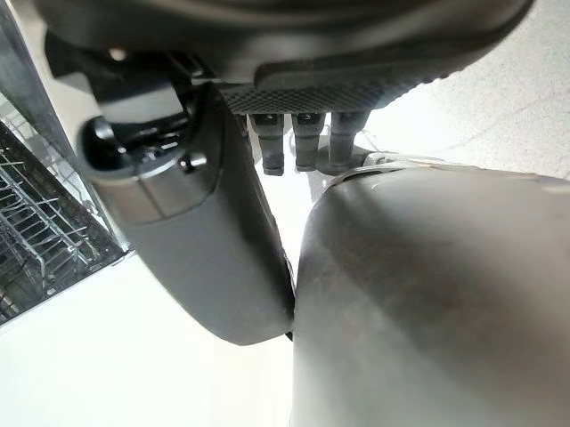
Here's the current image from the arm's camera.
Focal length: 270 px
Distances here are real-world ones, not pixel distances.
Question: Straight-line distance, pixel x=528, y=390 to pixel x=516, y=69? Reply in plain English.
Answer: About 0.901 meters.

Question: Nearer to camera: pixel x=516, y=69, or pixel x=528, y=390? Reply in plain English.
Answer: pixel x=528, y=390

Question: Could you estimate how far pixel x=539, y=194 is from the camera? Reply in plain English.
Answer: It's roughly 0.075 meters from the lens.

Question: Less than 0.16 meters from the camera: is that where pixel x=249, y=157 is?
Answer: Yes

